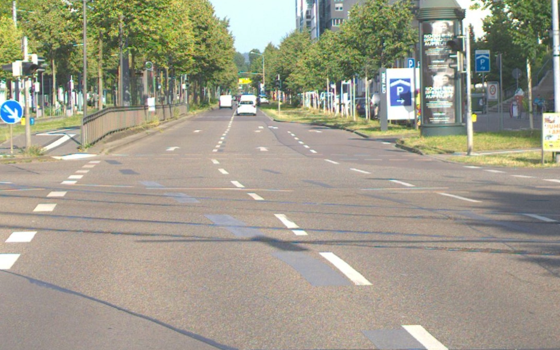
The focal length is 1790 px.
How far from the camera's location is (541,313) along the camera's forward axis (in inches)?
478

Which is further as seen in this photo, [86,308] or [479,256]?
[479,256]

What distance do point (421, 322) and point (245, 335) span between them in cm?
121

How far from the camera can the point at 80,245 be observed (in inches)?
695

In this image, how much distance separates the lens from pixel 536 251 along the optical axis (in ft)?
55.1

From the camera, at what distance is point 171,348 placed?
1072 cm

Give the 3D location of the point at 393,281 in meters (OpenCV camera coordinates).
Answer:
(0.90, 0.83, 14.07)

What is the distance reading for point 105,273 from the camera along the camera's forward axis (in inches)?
582

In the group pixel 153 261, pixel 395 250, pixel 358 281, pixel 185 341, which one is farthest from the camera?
pixel 395 250

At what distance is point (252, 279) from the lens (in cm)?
1424

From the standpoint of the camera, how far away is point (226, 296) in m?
13.1

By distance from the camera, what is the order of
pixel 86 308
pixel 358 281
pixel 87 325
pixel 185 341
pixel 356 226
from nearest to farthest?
pixel 185 341, pixel 87 325, pixel 86 308, pixel 358 281, pixel 356 226

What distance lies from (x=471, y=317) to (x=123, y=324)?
7.62ft

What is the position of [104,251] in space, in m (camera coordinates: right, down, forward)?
(-1.68, 0.72, 17.06)

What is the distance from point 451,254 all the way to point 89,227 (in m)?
5.34

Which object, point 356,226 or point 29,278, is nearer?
point 29,278

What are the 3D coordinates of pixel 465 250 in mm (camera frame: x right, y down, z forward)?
(1752, 708, 16895)

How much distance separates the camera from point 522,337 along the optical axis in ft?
36.5

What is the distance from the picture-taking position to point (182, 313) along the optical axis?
12003 millimetres

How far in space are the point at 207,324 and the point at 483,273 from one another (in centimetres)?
373

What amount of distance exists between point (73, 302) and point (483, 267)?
389 centimetres

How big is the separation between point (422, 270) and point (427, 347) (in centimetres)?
408

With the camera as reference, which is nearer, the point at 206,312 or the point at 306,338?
the point at 306,338
